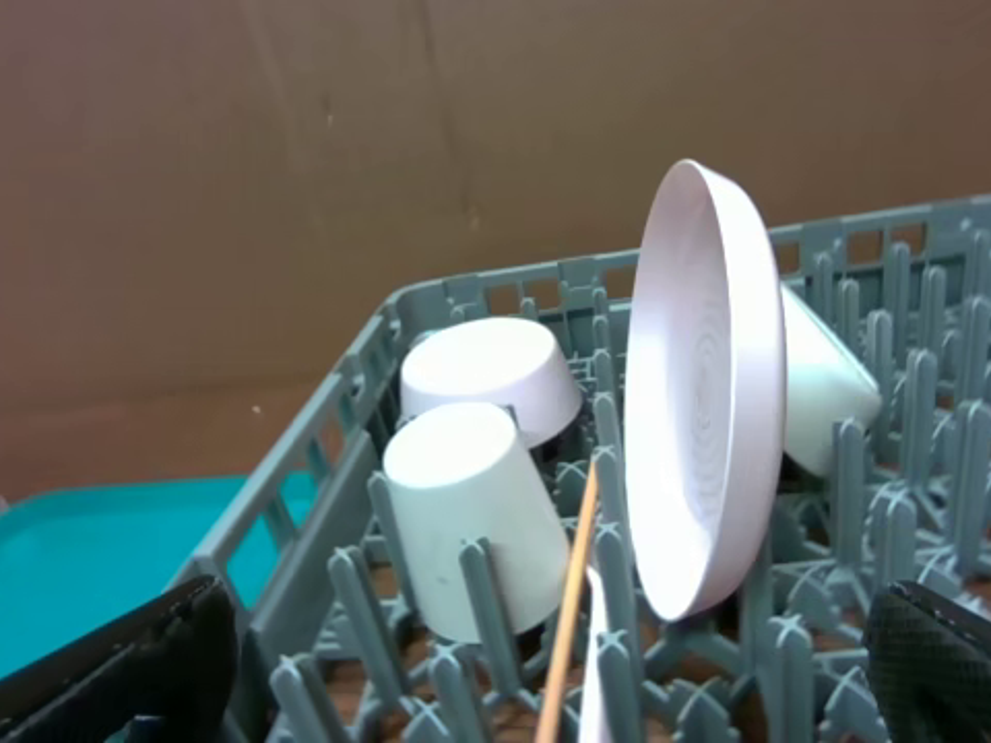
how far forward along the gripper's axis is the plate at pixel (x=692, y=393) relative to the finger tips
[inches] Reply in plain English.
8 in from the fingertips.
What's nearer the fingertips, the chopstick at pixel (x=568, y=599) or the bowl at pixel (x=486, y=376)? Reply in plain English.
The chopstick sits closer.
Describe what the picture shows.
A grey plastic rack holds white dishes and a thin wooden stick, with a teal object off to the left and a plain brown surface behind.
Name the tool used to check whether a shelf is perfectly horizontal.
A spirit level
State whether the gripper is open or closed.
The gripper is open.
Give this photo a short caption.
White dishes in a grey rack
